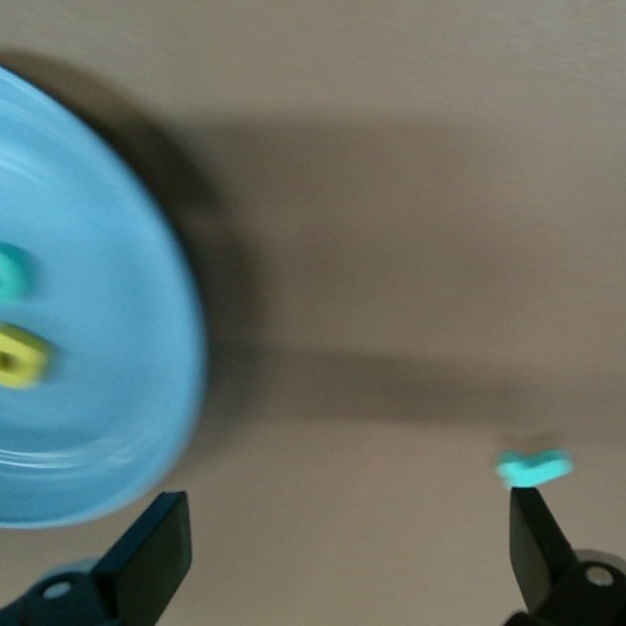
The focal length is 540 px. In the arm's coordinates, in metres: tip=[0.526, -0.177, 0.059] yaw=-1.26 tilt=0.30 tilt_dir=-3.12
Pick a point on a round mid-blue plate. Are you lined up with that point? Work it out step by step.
Round mid-blue plate: at (70, 333)
Spot straight below the gripper: (376, 386)
Offset right in the picture ≈ -0.128 m
Offset up in the picture ≈ 0.023 m
Picture right, in the arm's axes = (cos(yaw), sin(yaw)) = (cos(-1.26), sin(-1.26)) = (0.306, -0.952)
Picture up, in the arm's axes = (-sin(yaw), cos(yaw)) = (0.952, 0.306)
Move = offset right · picture right + offset up · picture up = -0.128 · (0.306, -0.952) + 0.023 · (0.952, 0.306) = (-0.017, 0.129) m
New position = tip + move = (0.526, -0.177) + (-0.017, 0.129) = (0.509, -0.048) m
Distance to move = √((-0.017)² + 0.129²) = 0.130 m
Lined up (within 0.02 m)? 0.130 ≥ 0.02, so no
